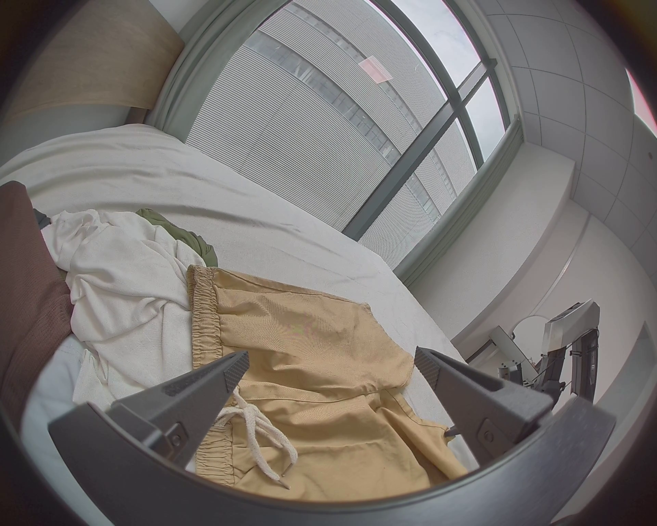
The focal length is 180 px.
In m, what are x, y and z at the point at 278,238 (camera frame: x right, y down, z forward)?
(-0.146, -0.070, 0.510)

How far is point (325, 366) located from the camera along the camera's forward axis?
225 millimetres

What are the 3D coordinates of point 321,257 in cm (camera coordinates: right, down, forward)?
(-2.0, -1.8, 61.8)

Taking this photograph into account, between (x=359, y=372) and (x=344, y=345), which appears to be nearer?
(x=359, y=372)

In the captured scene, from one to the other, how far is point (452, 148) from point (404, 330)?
5.676 ft

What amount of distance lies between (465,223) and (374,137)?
55.30 inches

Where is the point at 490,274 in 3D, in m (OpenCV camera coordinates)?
(1.662, 0.121, 1.408)

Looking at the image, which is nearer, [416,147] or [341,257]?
[341,257]

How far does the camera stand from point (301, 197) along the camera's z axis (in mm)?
1201

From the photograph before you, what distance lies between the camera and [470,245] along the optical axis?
1.624m

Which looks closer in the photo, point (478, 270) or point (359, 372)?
point (359, 372)

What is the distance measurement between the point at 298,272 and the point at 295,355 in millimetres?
254

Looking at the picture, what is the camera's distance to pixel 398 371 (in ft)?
1.071

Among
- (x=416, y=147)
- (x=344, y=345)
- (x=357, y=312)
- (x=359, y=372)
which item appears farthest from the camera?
(x=416, y=147)

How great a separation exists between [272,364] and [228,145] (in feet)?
3.782

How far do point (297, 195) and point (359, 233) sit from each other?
22.50 inches

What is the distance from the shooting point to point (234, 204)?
0.502 meters

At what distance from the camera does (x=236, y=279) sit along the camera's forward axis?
0.245 m

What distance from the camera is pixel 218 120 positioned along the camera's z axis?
732mm

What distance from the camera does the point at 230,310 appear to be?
186 millimetres

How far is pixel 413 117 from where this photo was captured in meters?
1.085

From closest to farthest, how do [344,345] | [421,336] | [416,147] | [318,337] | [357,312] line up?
[318,337] < [344,345] < [357,312] < [421,336] < [416,147]

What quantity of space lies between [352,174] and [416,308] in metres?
1.030
